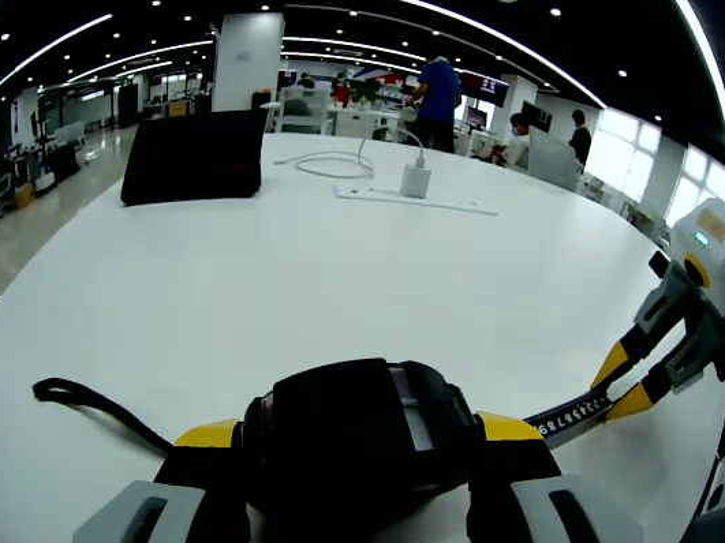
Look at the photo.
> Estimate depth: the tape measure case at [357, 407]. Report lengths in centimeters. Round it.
7 cm
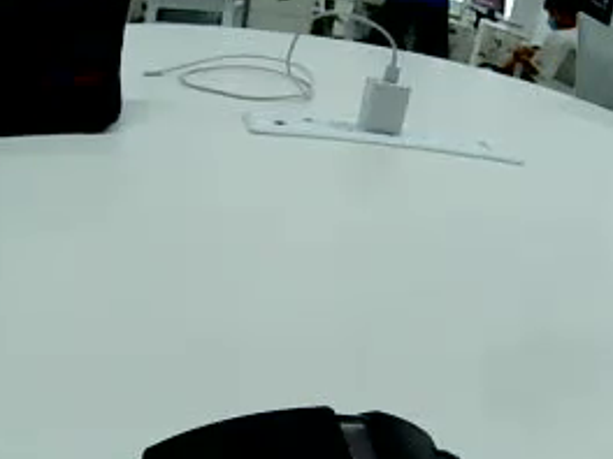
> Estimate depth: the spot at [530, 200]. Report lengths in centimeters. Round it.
42 cm
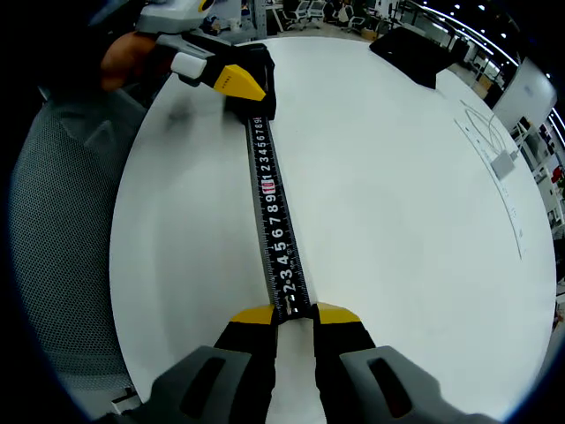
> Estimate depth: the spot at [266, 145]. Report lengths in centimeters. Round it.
17 cm
